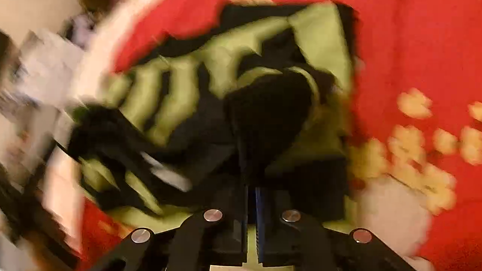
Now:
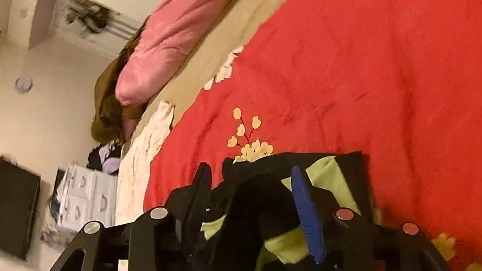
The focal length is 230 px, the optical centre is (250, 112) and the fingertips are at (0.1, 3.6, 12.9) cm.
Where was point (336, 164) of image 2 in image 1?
[332, 7]
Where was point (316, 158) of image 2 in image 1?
[313, 5]
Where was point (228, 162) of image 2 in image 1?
[225, 8]
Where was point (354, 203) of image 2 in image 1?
[339, 39]
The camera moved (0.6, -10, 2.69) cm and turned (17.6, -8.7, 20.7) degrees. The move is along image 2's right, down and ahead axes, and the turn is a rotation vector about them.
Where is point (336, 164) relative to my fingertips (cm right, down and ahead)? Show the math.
Match in image 1: (332, 7)
Lens distortion: too large to triangulate
Depth by eye ≈ 16.4 cm
Right of the camera ≈ 6.6 cm
Down from the camera ≈ 4.0 cm
From the fingertips = (right, down, depth) - fingertips = (6.6, 4.0, 16.4) - (0.1, 3.6, 12.9) = (6.5, 0.4, 3.5) cm
Between the fingers? no
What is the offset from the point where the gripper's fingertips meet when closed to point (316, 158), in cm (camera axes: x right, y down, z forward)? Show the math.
Match in image 1: (313, 5)
Lens distortion: too large to triangulate
Depth by eye ≈ 18.9 cm
Right of the camera ≈ 5.6 cm
Down from the camera ≈ 4.0 cm
From the fingertips = (right, down, depth) - fingertips = (5.6, 4.0, 18.9) - (0.1, 3.6, 12.9) = (5.5, 0.4, 6.0) cm
Between the fingers? no
